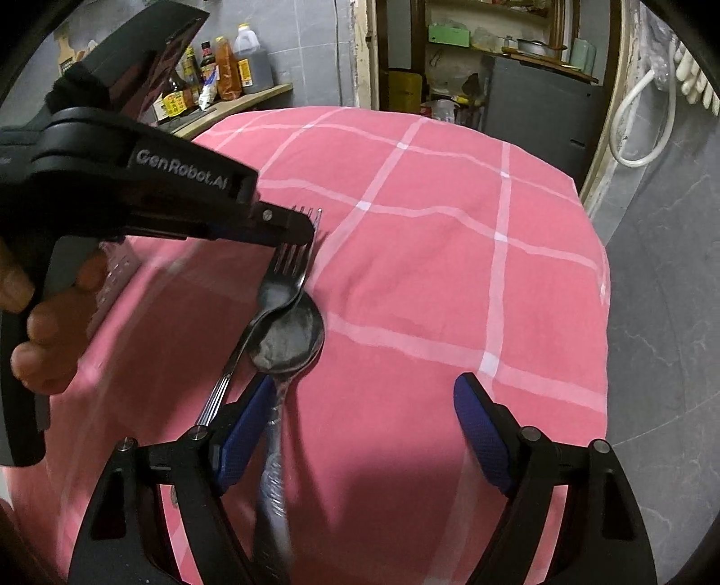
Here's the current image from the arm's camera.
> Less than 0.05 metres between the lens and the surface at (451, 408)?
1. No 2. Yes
1.
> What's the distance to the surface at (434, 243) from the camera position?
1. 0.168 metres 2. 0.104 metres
1.
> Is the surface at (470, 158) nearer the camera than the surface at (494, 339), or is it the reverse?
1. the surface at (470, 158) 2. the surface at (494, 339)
2.
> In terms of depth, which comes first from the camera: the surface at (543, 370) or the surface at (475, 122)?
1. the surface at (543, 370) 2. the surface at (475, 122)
1.
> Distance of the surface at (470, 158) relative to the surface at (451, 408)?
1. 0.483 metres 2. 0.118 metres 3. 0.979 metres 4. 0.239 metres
4.
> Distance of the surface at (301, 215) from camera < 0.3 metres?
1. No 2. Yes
2.
